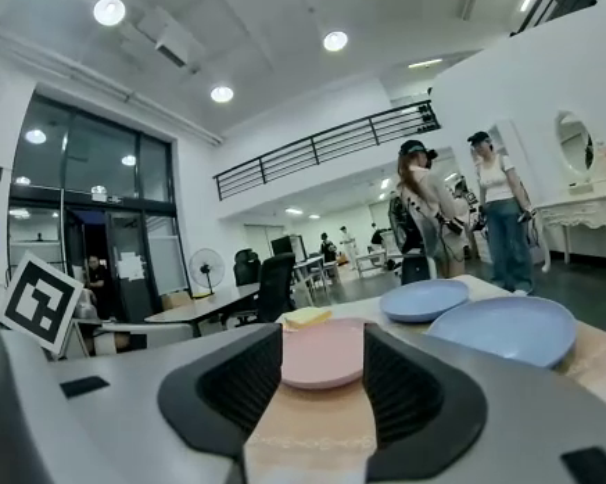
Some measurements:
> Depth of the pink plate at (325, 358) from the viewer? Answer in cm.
Looks like 40.8 centimeters.
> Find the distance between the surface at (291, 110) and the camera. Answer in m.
Looks like 5.000 meters.
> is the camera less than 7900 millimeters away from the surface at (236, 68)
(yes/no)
Yes
